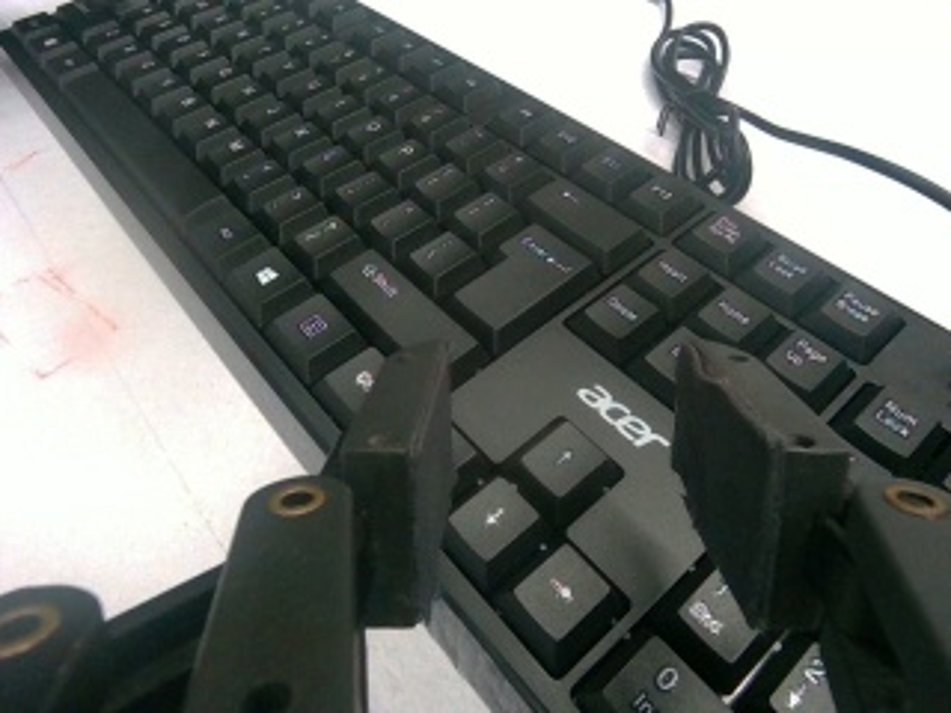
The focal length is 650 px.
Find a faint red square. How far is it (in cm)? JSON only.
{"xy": [34, 319], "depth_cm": 18.9}
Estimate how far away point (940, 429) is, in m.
0.13
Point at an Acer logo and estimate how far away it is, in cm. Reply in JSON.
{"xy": [631, 426], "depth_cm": 14.1}
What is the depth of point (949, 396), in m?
0.14
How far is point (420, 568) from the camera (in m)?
0.08
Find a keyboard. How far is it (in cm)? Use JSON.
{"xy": [384, 209], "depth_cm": 18.5}
